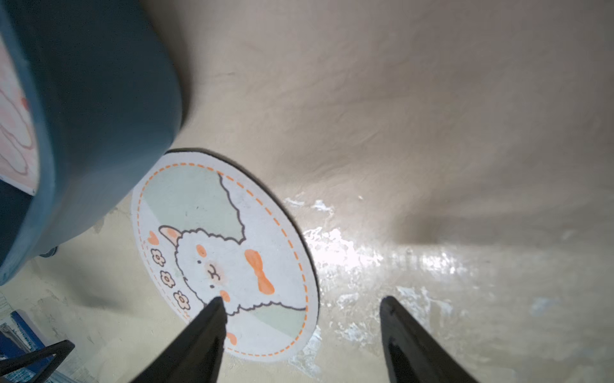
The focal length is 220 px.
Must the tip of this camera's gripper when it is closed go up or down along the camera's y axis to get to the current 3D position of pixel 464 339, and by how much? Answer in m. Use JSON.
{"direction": "down", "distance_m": 0.027}

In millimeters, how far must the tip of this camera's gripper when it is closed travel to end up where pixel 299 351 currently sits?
106

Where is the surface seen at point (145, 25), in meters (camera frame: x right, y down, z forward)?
(-0.081, -0.080, 0.111)

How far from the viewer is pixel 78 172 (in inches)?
3.41

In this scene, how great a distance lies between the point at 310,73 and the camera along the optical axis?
0.105m

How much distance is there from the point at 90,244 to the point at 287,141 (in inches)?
11.34

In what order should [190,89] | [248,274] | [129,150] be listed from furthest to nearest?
[248,274] > [190,89] > [129,150]

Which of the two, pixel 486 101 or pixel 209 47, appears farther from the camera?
pixel 209 47

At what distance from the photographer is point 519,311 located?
0.105 metres

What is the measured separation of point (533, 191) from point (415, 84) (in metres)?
0.064

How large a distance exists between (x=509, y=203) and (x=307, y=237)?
0.100 metres

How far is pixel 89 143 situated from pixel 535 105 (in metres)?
0.173

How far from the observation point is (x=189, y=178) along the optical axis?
15.8cm

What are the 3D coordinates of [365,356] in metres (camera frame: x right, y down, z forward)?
(0.044, 0.108, 0.150)

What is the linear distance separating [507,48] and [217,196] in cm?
16.3

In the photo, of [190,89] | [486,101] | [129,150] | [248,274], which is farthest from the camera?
[248,274]

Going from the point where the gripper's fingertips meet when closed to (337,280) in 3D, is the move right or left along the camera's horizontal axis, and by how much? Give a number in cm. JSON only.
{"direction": "right", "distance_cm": 2.1}

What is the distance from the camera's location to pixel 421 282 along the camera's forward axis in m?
0.119

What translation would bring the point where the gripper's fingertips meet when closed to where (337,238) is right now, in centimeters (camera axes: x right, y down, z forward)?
(2.0, -2.4, 3.4)

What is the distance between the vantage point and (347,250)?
12.9 centimetres

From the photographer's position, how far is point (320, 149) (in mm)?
116

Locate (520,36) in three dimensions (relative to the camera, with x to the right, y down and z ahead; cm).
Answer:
(7.7, -5.1, 7.6)

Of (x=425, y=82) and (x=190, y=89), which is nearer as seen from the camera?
(x=425, y=82)

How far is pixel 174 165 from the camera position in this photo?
16.0cm

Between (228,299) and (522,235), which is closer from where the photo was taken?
(522,235)

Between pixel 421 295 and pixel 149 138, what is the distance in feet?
0.551

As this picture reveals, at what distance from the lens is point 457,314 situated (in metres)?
0.117
